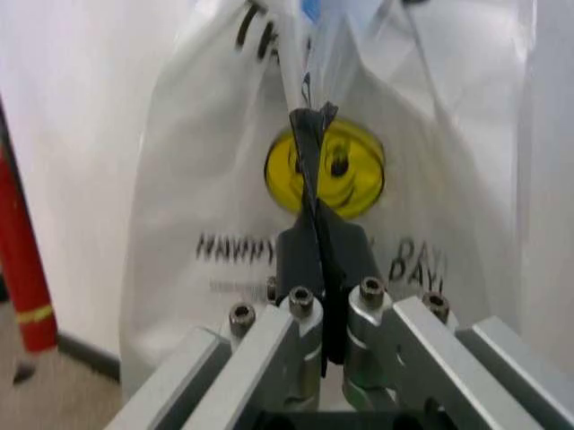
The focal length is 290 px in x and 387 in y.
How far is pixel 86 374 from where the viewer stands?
71.4cm

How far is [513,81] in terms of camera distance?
0.197 m

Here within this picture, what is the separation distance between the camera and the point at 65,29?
0.505m

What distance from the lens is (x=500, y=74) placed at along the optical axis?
7.94 inches

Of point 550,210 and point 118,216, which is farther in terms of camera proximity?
point 118,216

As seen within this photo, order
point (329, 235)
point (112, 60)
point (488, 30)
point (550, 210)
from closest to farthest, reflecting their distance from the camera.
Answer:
1. point (329, 235)
2. point (488, 30)
3. point (550, 210)
4. point (112, 60)

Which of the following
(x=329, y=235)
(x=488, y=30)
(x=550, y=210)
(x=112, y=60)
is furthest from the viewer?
(x=112, y=60)

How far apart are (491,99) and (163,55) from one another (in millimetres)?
407

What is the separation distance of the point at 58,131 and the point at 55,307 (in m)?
0.378

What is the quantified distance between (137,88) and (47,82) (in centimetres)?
25.6

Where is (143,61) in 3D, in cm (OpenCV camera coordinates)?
(-21.4, -17.9, 44.1)

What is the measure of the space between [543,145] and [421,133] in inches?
4.38

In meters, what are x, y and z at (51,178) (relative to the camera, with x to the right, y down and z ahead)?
(-0.505, -0.063, 0.624)

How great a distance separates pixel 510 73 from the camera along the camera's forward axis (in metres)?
0.198

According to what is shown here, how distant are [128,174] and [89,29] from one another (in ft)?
0.617

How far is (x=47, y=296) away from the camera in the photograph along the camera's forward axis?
777 millimetres

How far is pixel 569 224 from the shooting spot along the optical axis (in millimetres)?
257

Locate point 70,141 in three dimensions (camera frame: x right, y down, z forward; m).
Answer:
(-0.422, -0.112, 0.568)

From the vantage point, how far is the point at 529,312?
0.285 m

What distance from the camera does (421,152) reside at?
253mm

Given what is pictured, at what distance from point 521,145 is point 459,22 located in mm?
81

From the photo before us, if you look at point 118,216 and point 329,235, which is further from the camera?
point 118,216

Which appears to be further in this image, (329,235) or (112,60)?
(112,60)
